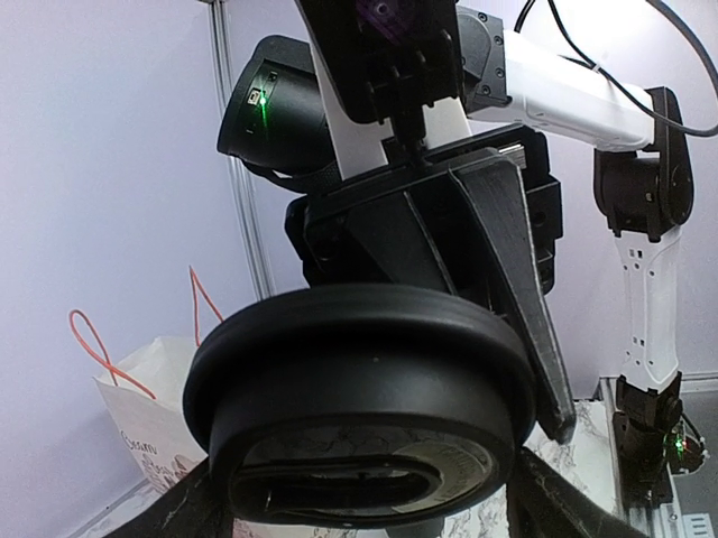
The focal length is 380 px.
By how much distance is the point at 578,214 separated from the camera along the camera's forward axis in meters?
0.559

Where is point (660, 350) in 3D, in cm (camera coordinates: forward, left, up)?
(32.3, -32.2, -8.1)

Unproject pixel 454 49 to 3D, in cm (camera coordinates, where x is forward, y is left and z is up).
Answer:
(8.7, -2.4, 6.1)

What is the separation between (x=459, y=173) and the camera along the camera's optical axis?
109 millimetres

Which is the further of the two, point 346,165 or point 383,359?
point 346,165

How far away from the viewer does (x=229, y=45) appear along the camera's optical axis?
0.742 m

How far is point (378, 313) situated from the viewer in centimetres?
6.4

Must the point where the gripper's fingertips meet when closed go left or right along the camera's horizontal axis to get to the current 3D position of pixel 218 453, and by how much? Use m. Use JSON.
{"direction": "left", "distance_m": 0.031}

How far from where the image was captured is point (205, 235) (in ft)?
2.473

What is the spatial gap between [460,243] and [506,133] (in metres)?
0.051

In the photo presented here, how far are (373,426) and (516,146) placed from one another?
0.113m

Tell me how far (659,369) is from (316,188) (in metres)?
0.404

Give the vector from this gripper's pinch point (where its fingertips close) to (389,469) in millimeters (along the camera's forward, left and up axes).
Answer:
(-21, -4, 13)

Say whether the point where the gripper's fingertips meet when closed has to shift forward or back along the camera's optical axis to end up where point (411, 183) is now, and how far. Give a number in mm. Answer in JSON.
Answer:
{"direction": "forward", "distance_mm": 21}

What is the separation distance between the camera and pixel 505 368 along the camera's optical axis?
0.070 m

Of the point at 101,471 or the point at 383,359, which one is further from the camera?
the point at 101,471

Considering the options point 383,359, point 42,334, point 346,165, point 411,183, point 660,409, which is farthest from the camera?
point 42,334

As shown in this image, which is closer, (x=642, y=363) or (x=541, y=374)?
(x=541, y=374)

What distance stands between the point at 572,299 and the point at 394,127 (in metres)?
0.613

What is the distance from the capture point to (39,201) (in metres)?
0.434

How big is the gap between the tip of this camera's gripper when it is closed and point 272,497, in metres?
0.027

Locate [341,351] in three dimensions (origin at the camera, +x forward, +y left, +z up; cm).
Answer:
(6.5, 0.4, -1.3)

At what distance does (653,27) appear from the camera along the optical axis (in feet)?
1.361

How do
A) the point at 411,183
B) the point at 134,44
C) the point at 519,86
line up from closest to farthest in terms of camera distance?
the point at 411,183, the point at 519,86, the point at 134,44

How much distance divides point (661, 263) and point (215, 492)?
394mm

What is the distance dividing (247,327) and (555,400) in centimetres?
6.7

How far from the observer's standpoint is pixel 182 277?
2.272 feet
